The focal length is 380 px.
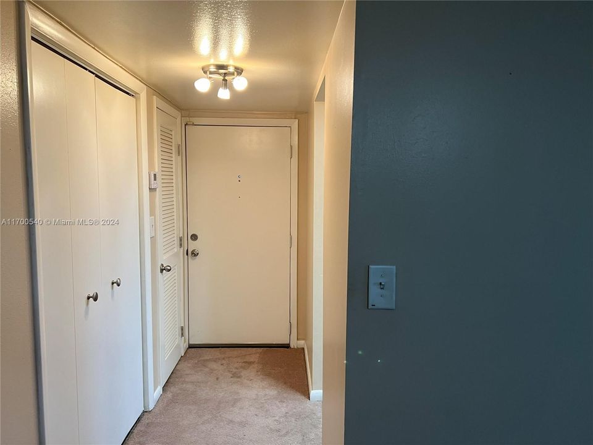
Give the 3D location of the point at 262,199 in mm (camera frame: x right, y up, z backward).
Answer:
(-297, 201, -3266)

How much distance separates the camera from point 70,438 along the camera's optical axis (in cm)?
155

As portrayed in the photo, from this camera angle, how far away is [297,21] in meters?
1.40

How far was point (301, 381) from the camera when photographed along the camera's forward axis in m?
2.85

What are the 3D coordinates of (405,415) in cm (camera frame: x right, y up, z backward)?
(33, -58, -113)

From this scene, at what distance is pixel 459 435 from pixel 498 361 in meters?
0.26

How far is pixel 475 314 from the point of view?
1.11 metres

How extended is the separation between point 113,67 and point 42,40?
1.67 ft

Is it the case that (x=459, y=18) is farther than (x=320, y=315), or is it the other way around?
(x=320, y=315)

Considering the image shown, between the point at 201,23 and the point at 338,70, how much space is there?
540 millimetres

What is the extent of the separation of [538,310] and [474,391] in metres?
0.31

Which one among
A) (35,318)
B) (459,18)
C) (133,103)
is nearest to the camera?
(459,18)

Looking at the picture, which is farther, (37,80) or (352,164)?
(37,80)

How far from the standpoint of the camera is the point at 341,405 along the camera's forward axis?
4.03 ft

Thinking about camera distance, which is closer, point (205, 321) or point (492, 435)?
point (492, 435)

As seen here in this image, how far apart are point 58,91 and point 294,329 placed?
2.59 metres

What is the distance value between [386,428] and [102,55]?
1.92 meters

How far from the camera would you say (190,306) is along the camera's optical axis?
10.9 ft

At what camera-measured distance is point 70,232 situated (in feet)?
5.09

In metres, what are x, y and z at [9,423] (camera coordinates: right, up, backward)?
(-0.91, -0.64, -1.20)

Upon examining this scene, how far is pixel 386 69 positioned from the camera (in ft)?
3.45

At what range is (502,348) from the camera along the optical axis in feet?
3.67

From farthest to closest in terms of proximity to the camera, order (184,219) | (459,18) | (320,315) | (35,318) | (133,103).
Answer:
(184,219) > (320,315) > (133,103) > (35,318) > (459,18)
